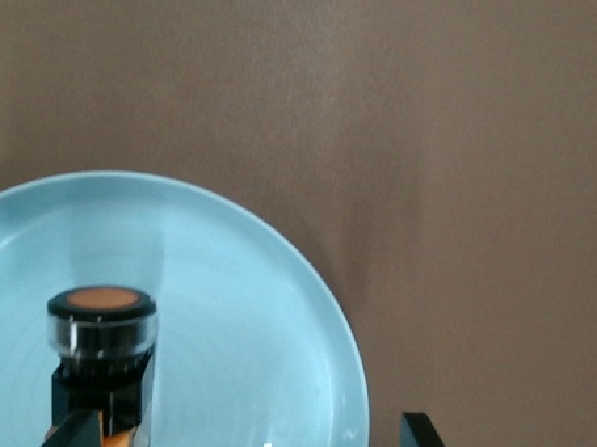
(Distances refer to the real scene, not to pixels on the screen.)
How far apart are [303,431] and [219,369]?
0.136ft

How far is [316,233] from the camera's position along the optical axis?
20.1 centimetres

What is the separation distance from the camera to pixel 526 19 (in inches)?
8.19

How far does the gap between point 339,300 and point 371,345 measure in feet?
0.074

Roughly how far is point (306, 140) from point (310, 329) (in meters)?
0.073

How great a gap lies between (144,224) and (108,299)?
0.109 feet

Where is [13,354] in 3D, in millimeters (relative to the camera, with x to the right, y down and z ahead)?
(-108, 50, 186)

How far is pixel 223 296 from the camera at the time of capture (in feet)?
0.636

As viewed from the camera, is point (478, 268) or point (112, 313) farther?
point (478, 268)

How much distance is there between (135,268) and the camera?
19.1 centimetres

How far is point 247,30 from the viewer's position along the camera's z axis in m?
0.197

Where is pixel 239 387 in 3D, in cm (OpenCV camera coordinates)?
(-2.3, 6.4, 19.5)

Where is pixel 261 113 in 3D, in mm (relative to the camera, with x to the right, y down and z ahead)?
(-14, -42, 198)

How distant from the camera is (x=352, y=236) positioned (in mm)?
202

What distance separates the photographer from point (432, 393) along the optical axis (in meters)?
0.206

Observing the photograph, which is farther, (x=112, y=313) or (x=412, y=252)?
(x=412, y=252)

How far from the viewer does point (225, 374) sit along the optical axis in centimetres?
19.5

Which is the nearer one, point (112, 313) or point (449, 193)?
point (112, 313)

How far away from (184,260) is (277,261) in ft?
0.118

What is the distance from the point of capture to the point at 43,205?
17.9 cm

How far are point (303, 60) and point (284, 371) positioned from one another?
12.1cm
